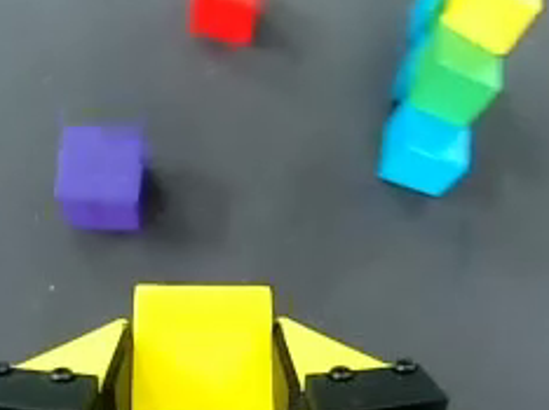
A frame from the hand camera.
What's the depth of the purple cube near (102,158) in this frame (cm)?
17.2 cm

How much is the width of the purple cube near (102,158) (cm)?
3.1 cm

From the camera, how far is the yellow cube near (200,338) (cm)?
10.7 cm

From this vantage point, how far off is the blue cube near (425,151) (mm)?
191 mm

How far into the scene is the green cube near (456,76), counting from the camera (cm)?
17.3 cm

